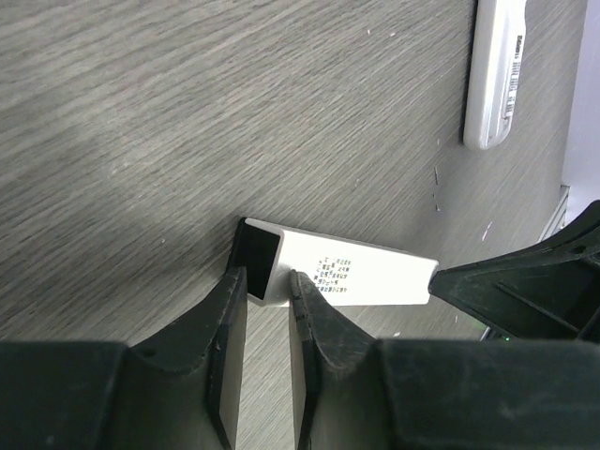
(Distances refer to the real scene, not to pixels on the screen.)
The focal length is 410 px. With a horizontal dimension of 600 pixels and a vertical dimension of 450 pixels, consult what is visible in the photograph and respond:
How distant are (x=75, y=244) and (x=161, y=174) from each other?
34mm

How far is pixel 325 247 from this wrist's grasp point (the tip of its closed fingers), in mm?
31

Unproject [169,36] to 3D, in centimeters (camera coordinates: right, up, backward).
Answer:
(-4.0, 5.7, -11.9)

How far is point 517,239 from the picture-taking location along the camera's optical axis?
19.82 inches

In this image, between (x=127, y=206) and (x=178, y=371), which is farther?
(x=127, y=206)

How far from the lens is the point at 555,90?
47.4 centimetres

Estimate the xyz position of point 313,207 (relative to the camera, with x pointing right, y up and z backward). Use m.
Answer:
(0.006, 0.008, -0.192)

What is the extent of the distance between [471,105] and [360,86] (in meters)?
0.128

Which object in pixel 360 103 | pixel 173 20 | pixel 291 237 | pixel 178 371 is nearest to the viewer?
pixel 178 371

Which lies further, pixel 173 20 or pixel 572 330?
pixel 572 330

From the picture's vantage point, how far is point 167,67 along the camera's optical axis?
121 mm

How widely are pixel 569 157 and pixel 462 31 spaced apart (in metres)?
0.462

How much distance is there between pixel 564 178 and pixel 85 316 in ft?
2.366

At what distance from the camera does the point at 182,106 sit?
128 mm

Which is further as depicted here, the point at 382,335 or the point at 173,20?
the point at 382,335

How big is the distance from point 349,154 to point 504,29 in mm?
154

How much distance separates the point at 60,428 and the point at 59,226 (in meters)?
0.094

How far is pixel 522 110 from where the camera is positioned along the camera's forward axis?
401 millimetres

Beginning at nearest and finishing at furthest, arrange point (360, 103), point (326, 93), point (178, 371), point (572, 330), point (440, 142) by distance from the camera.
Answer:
point (178, 371) → point (326, 93) → point (360, 103) → point (572, 330) → point (440, 142)

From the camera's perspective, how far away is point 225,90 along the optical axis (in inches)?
5.49

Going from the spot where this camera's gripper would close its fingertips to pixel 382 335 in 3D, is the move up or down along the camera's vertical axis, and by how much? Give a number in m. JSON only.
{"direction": "down", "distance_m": 0.057}

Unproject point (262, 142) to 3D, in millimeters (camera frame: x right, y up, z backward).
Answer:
(-15, 32, -158)

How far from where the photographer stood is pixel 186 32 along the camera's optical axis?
4.86 inches

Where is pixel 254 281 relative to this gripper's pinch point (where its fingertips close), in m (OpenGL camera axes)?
(-0.003, -0.002, -0.001)

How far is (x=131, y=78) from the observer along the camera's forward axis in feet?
0.374

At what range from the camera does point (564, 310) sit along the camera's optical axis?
0.234 meters

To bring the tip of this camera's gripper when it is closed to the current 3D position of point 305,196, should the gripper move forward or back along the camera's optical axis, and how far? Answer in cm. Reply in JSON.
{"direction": "forward", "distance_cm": 3.6}
